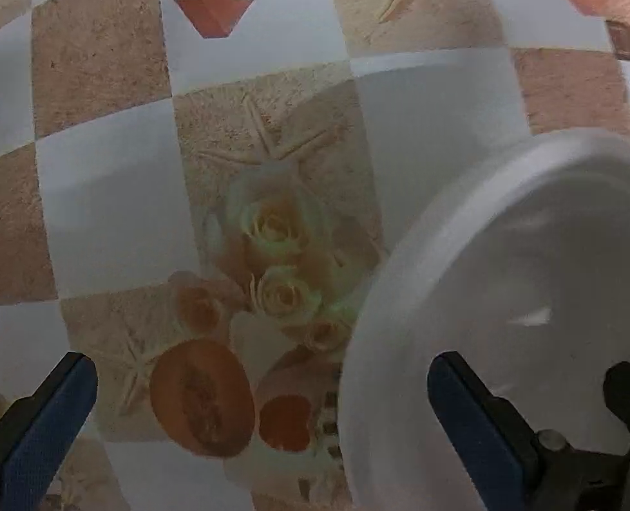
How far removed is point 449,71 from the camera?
0.12 metres

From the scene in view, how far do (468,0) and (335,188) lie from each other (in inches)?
3.43

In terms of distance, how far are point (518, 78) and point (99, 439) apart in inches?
8.45

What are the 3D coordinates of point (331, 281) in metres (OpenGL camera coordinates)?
(0.005, -0.008, -0.127)

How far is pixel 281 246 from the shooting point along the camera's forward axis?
12.6cm

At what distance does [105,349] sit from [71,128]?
0.275 ft

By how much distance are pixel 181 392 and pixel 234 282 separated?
0.05 metres

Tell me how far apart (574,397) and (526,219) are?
0.246 ft

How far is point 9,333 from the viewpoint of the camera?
0.426ft

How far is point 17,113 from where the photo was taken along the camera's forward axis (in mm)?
118

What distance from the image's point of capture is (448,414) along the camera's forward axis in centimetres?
9.4

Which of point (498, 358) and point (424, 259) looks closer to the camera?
point (424, 259)

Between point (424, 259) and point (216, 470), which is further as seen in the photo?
point (216, 470)

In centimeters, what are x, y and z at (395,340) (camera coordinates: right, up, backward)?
(1.7, -1.8, -8.1)

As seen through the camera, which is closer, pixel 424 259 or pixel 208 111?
pixel 424 259

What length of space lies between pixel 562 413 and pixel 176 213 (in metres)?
0.16

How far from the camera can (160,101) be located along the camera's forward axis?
0.12m

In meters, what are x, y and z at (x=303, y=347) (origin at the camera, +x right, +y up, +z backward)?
(-0.004, -0.031, -0.130)

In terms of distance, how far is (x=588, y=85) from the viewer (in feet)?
0.39

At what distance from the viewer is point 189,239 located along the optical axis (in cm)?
12.5

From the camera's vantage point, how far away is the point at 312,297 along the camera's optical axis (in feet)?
0.42
